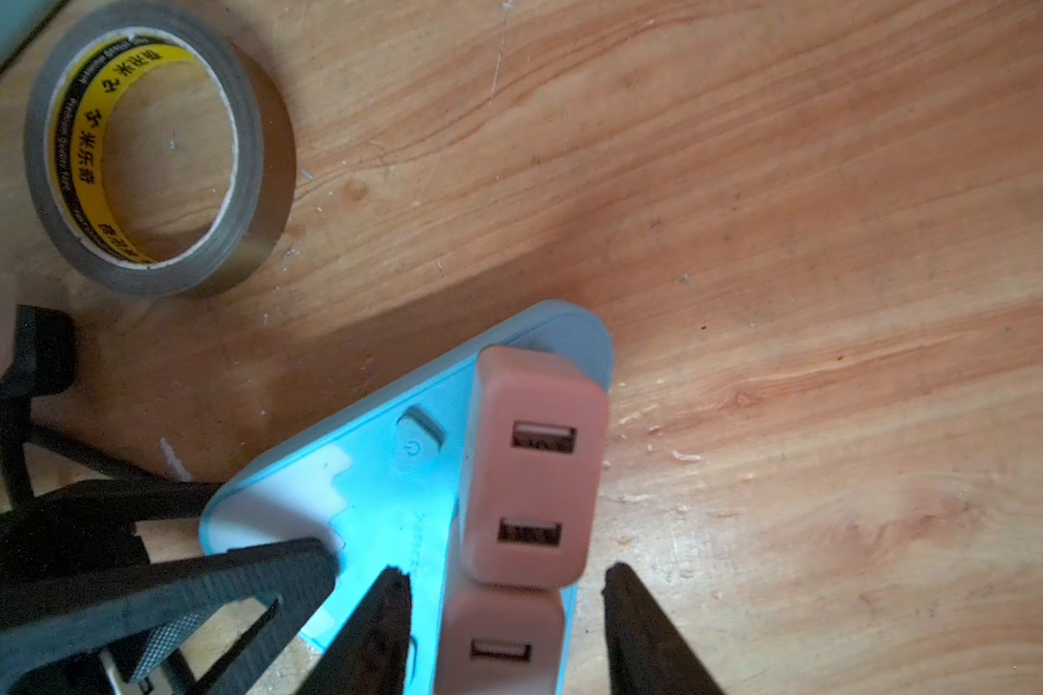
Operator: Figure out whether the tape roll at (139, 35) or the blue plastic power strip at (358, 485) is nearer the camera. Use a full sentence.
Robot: Of the blue plastic power strip at (358, 485) and the tape roll at (139, 35), the one in front from the camera's view is the blue plastic power strip.
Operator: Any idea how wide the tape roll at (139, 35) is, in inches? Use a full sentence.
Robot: The real-world width of the tape roll at (139, 35) is close to 4.0 inches.
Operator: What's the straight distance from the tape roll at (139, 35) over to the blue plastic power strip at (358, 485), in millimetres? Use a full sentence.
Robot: A string stretched from the tape roll at (139, 35) to the blue plastic power strip at (358, 485) would measure 169 millimetres.
